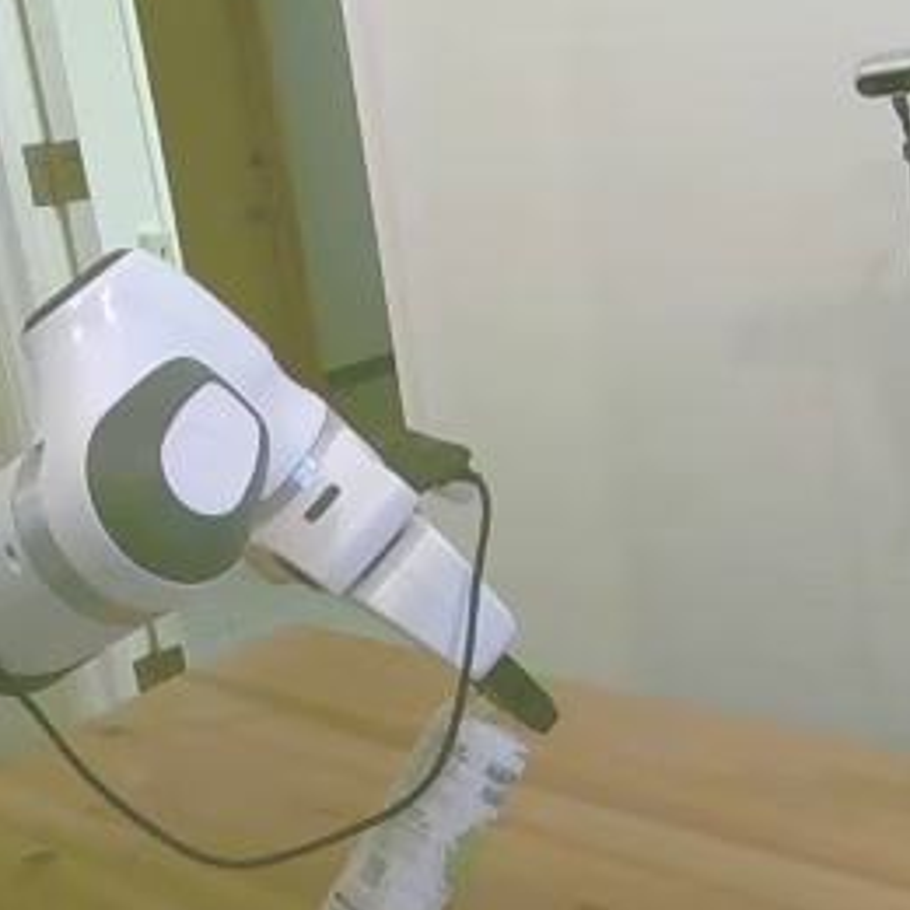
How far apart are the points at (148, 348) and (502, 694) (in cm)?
27.5
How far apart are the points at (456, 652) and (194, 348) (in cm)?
18.8
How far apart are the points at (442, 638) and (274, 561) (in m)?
0.094
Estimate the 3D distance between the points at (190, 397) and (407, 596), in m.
0.137
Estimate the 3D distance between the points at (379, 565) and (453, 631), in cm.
4.7
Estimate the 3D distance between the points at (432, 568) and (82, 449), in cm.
17.1
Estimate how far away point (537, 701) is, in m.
0.769
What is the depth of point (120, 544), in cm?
56.1
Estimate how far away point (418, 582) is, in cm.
64.4
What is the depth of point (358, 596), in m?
0.645
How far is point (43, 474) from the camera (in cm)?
57.6
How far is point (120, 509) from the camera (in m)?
0.559
